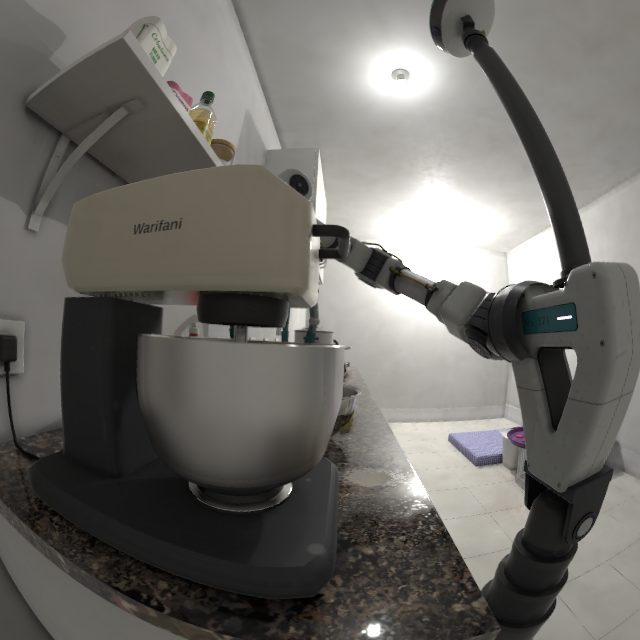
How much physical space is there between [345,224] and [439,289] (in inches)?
120.77

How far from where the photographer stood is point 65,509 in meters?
0.144

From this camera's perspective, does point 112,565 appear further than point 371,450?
No

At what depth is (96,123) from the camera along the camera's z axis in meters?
0.291

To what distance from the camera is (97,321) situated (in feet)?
0.749

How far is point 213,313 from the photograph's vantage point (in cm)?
22.9

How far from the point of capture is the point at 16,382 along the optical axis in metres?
0.262

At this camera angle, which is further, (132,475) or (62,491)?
(132,475)

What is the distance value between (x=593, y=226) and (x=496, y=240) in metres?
1.556

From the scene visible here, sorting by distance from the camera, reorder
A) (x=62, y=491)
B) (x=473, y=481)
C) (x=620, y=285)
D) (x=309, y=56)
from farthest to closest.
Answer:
(x=473, y=481) → (x=309, y=56) → (x=620, y=285) → (x=62, y=491)

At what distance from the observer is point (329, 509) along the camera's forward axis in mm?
228

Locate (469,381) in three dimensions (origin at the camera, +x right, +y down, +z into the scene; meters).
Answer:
(2.137, 0.879, 3.648)

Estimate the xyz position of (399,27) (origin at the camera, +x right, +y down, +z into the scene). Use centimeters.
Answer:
(37.4, -137.6, 80.1)

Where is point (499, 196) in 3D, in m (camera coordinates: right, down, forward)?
(1.762, -1.212, 2.245)

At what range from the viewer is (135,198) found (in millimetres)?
225

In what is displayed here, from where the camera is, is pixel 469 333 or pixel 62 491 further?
pixel 469 333

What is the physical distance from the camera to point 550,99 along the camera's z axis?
3.080 feet

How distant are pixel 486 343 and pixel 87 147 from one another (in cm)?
75.8

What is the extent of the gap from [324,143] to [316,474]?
215.9 centimetres

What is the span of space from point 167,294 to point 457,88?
1839mm

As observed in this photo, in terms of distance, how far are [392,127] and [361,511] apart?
6.821 feet

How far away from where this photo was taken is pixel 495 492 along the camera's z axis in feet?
5.154

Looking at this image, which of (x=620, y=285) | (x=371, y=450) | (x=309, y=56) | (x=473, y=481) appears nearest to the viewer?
(x=620, y=285)
